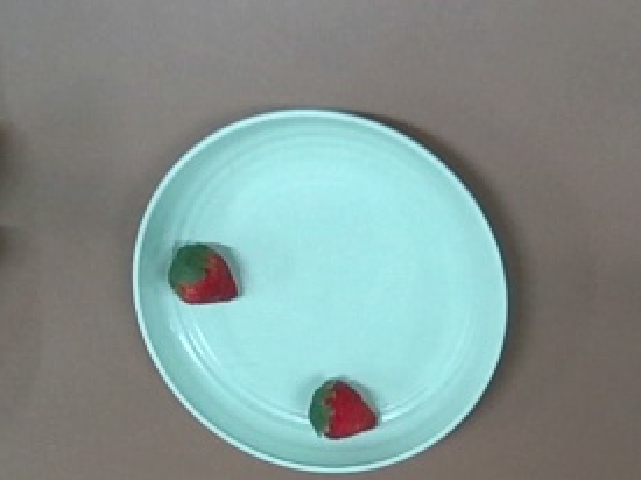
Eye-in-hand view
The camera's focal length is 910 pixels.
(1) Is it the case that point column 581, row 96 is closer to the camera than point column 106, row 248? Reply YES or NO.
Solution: YES
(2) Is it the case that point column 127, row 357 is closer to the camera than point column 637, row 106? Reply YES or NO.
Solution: NO
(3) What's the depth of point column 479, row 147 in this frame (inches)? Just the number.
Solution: 17.9
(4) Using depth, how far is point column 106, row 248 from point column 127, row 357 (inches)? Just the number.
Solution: 2.6
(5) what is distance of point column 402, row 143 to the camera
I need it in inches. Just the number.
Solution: 17.3
